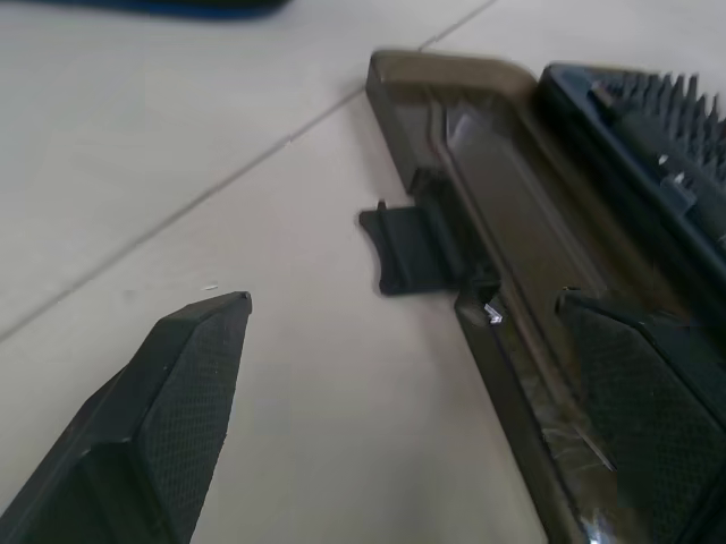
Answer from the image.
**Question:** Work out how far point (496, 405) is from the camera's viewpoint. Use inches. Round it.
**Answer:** 5 inches

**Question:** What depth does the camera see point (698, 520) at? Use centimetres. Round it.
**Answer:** 6 centimetres

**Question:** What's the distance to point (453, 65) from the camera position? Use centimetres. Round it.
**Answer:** 19 centimetres

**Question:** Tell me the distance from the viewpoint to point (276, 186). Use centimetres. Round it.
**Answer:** 15 centimetres

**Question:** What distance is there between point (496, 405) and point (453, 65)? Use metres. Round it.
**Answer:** 0.15 metres

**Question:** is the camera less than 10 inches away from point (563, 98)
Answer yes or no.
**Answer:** Yes

